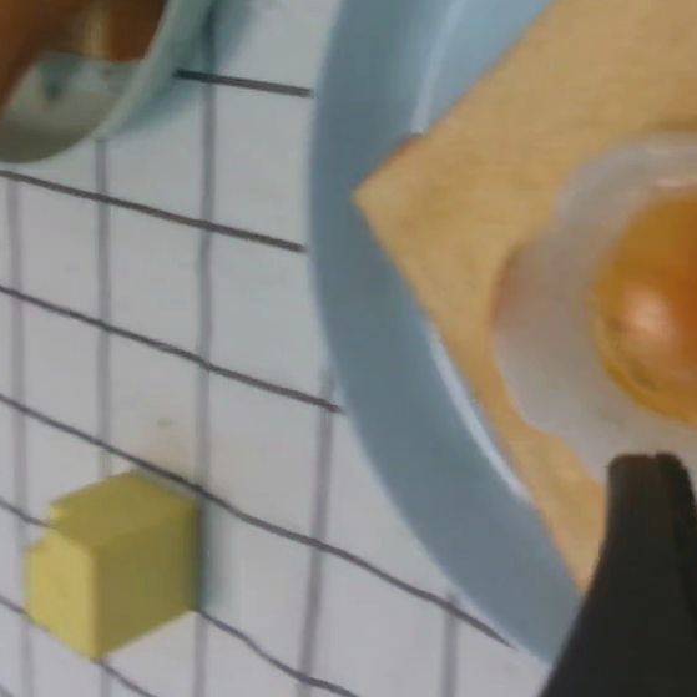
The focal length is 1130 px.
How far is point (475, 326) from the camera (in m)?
0.232
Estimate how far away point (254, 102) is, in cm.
29.0
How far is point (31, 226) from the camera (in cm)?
36.5
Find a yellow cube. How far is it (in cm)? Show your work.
Pixel: (114, 557)
Edges: (26, 606), (196, 516)
Apparent span = sqrt((196 - 26)^2 + (606 - 516)^2) = 192 px
Actual span ≈ 5.7 cm
Distance = focal length * actual span / apparent span = 1130 * 5.7 / 192 = 33.5 cm
